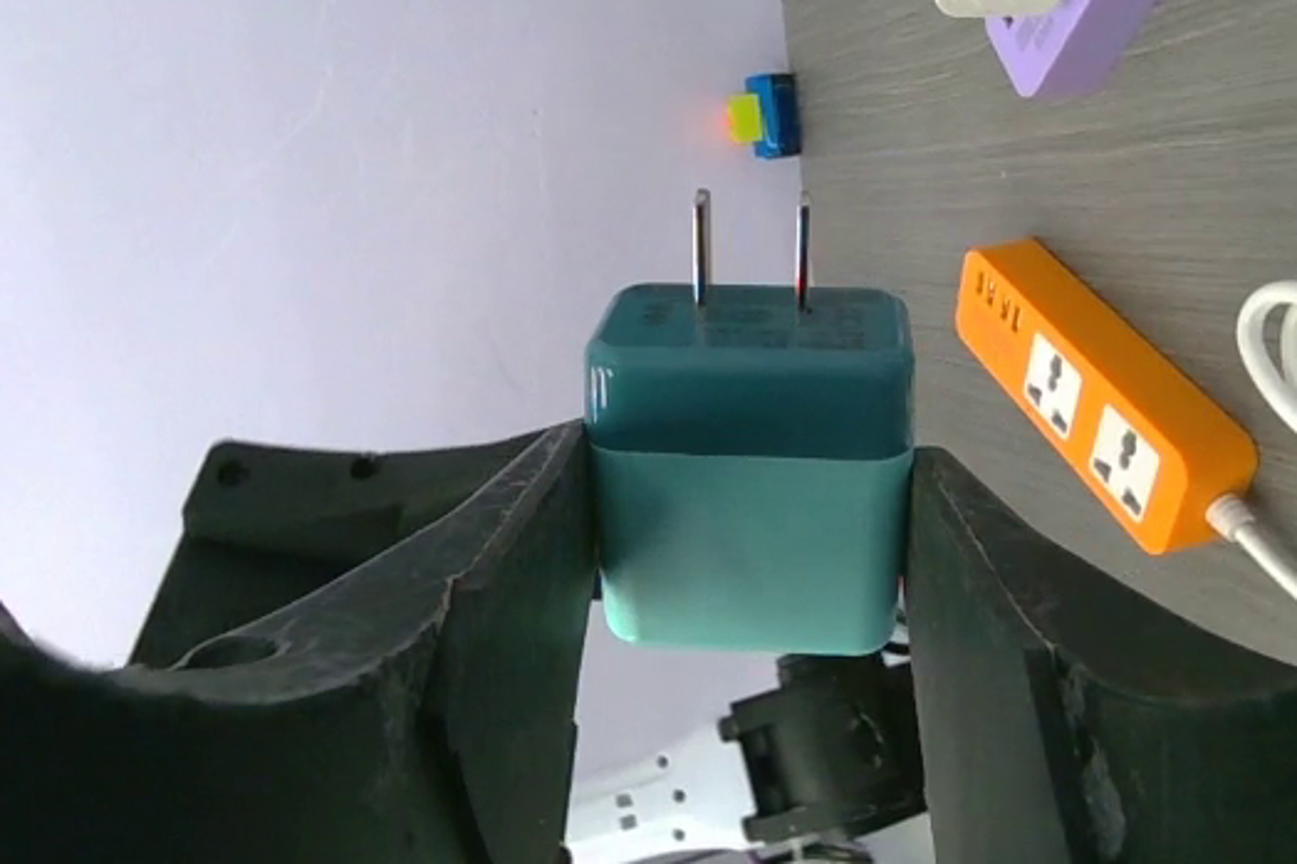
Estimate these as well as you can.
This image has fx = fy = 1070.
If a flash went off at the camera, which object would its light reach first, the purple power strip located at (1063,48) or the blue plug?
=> the blue plug
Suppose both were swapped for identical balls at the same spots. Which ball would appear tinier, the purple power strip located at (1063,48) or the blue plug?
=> the purple power strip
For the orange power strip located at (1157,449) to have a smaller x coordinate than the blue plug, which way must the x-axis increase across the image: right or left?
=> left
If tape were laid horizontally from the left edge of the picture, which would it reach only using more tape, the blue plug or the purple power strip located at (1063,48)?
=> the purple power strip
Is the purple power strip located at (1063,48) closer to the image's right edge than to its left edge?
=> yes
